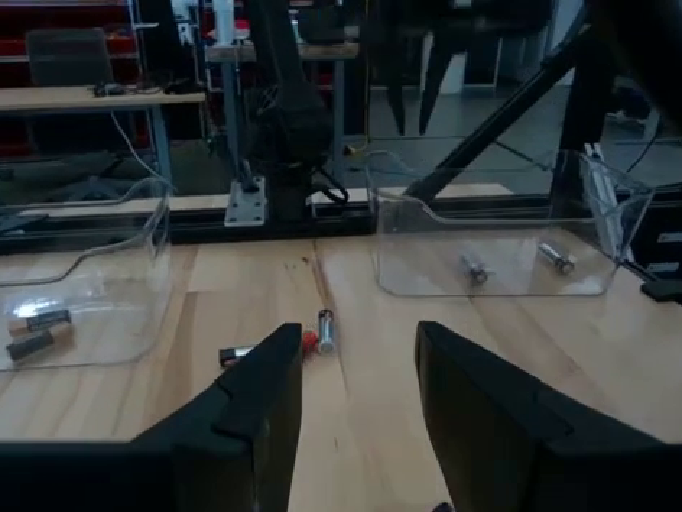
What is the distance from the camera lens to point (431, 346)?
93mm

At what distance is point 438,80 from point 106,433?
0.356m

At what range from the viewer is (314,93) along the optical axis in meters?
0.541

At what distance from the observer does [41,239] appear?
54.5 cm

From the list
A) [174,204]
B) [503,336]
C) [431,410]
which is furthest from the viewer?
[174,204]

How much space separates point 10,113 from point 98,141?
679mm

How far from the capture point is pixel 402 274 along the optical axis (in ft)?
1.546

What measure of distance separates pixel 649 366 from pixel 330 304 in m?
0.264

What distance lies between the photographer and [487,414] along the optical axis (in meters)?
0.071

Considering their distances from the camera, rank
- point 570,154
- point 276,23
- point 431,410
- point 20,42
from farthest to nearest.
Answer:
1. point 20,42
2. point 570,154
3. point 276,23
4. point 431,410

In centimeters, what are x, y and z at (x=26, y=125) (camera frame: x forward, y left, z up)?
(291.1, 204.7, 85.3)

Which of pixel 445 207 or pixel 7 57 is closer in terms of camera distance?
pixel 445 207

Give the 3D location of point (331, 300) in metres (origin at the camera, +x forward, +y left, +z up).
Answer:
(0.457, 0.010, -0.043)

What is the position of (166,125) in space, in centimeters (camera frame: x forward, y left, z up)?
(288.6, 109.8, 82.3)

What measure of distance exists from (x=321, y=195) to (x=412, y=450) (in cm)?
42.8

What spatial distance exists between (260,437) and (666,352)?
433mm

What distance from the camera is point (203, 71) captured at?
268.2 centimetres

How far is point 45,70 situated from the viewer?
2.779 metres

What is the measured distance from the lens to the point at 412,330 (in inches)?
16.29

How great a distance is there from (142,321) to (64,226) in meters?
0.266

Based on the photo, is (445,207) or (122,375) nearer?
(122,375)

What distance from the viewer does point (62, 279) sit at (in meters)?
0.324

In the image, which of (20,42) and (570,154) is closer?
(570,154)
